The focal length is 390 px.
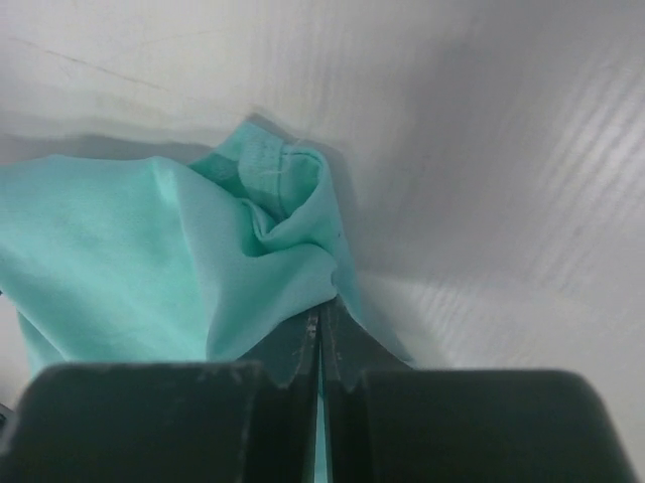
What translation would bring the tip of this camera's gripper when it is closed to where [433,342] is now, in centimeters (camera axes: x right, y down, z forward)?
(4.6, 2.1, 1.0)

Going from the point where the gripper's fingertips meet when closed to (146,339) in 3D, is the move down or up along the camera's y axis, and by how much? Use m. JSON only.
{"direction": "down", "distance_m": 0.030}

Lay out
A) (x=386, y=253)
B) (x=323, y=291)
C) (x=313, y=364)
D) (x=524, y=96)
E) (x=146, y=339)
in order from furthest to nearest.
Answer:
(x=146, y=339)
(x=386, y=253)
(x=323, y=291)
(x=524, y=96)
(x=313, y=364)

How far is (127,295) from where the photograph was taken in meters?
0.186

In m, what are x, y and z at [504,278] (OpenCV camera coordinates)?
(0.062, 0.011, 0.134)

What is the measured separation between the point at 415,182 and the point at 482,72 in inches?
1.47

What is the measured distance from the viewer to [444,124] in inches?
4.64

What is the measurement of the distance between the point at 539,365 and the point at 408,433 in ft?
0.457

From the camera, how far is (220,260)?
139mm

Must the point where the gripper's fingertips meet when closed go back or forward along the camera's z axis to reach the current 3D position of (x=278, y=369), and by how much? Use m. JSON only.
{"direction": "back", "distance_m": 0.076}

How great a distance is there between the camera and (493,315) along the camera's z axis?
14.2 cm

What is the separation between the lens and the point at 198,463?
0.094 ft

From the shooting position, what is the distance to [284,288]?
13.3 centimetres

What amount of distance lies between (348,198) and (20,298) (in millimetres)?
174

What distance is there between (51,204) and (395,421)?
0.631 ft

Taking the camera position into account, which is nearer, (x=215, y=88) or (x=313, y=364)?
(x=313, y=364)

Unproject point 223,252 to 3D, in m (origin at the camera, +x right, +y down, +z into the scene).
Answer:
(-0.036, 0.002, 0.140)

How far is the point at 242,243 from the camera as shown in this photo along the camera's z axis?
14.2 centimetres

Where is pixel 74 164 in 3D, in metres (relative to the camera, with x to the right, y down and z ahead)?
(-0.107, -0.035, 0.166)

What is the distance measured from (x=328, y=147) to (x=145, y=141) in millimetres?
87

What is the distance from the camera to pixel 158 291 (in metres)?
0.178

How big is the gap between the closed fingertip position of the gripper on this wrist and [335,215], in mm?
33

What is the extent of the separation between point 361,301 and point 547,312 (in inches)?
2.70

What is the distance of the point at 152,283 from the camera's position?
17.7 cm

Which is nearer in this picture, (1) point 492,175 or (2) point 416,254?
(1) point 492,175

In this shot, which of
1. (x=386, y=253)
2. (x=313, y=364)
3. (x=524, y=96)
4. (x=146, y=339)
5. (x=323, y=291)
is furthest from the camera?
(x=146, y=339)
